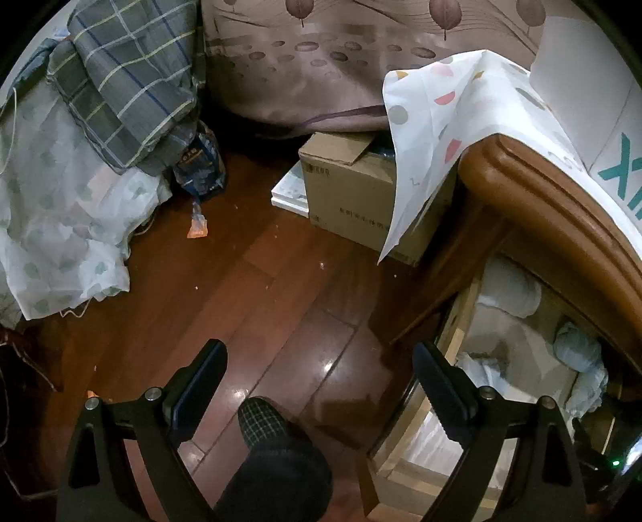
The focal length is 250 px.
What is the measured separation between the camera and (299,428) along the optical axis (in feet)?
1.426

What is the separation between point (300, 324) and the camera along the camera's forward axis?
0.529m

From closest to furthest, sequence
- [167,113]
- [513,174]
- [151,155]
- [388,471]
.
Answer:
[513,174]
[388,471]
[167,113]
[151,155]

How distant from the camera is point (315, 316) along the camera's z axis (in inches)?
21.11

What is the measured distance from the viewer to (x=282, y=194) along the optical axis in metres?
0.644

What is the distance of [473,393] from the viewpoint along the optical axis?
0.213 feet

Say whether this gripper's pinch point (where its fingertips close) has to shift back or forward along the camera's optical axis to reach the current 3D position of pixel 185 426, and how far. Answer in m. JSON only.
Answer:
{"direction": "back", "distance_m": 0.070}

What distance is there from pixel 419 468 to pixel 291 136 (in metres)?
0.670

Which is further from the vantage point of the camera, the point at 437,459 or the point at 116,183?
the point at 116,183

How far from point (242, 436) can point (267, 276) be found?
368 mm

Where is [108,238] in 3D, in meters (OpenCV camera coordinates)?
(-0.674, -0.109, 0.570)

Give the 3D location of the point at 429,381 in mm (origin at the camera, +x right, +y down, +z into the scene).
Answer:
(45, 44, 87)

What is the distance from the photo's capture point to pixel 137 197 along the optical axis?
22.56 inches

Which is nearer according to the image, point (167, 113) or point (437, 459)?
point (437, 459)

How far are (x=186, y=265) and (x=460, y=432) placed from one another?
2.301ft

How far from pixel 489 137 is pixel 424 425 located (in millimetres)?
261

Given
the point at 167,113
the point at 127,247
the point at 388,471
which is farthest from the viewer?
the point at 127,247

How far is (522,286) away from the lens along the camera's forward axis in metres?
0.218

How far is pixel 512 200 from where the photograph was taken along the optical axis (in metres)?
0.080

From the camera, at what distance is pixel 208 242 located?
0.645 meters

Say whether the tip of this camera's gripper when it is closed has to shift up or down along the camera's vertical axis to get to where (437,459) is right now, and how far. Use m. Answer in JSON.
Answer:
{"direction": "down", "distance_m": 0.169}

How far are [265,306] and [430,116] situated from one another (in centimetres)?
49.7

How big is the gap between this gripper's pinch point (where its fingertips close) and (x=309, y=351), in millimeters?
395

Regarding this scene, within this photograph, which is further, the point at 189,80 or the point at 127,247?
the point at 127,247

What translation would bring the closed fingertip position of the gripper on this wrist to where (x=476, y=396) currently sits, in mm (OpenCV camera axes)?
(53, 7, -67)

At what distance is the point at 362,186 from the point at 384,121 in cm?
14.9

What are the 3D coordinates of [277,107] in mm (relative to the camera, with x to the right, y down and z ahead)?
(-105, -412, 512)
